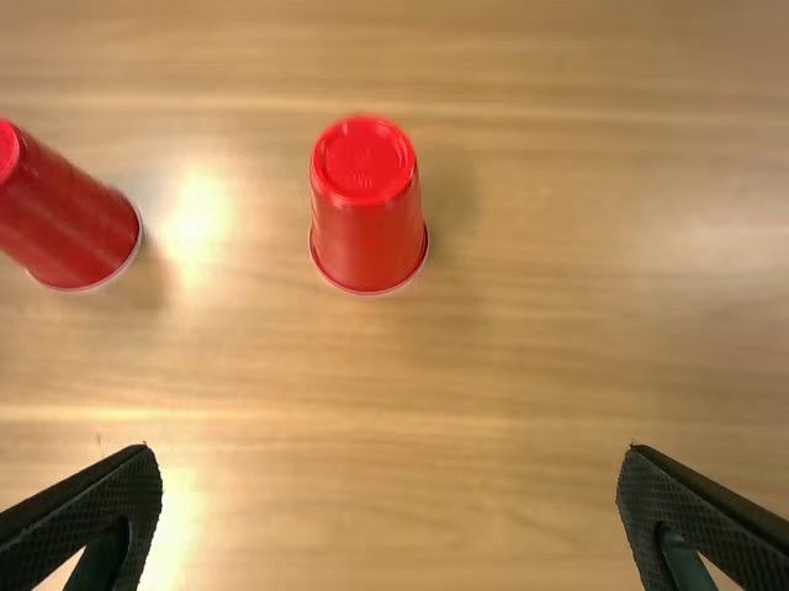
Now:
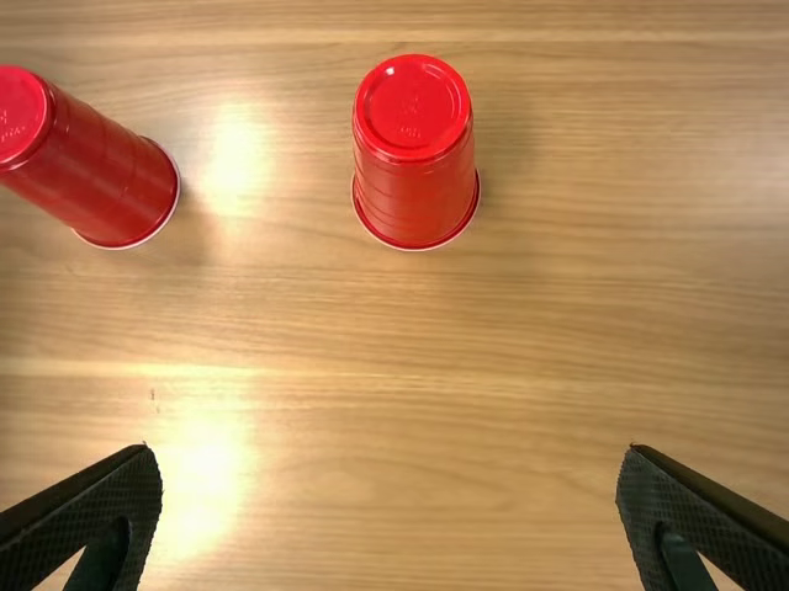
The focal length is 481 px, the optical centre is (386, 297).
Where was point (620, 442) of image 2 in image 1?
[565, 476]
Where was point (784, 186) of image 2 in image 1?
[692, 242]
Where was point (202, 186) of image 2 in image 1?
[164, 234]
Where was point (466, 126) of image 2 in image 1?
[412, 177]
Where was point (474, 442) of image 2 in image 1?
[425, 481]
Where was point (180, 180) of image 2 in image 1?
[142, 227]
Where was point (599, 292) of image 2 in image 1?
[539, 334]
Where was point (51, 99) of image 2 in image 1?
[23, 144]
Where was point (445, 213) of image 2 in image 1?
[395, 259]
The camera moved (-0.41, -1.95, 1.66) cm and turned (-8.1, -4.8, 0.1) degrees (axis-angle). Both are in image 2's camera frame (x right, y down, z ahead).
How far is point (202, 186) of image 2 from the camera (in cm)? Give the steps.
Match in image 1: (164, 234)
Lens distortion: small
Without the rotation = (164, 234) rotated by (8.1, 4.8, -0.1) degrees = (206, 167)
Disparity in y = 167 - 186 = -19 px
Pixels from centre = 167 - 297 = -130 px
Depth = (focal length × move down - pixels from centre × move ahead) / disparity = (481 × (-1.95) - (-130) × 1.66) / (-19) = (-937.95 - (-215.8)) / (-19) = -722.15 / (-19) = 38.0 cm
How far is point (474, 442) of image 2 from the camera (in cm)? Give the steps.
Match in image 1: (425, 481)
Lens distortion: small
Without the rotation = (425, 481) rotated by (8.1, 4.8, -0.1) degrees = (464, 408)
Disparity in y = 408 - 442 = -34 px
Pixels from centre = 408 - 297 = 111 px
Depth = (focal length × move down - pixels from centre × move ahead) / disparity = (481 × (-1.95) - 111 × 1.66) / (-34) = (-937.95 - 184.26) / (-34) = -1122.21 / (-34) = 33.0 cm
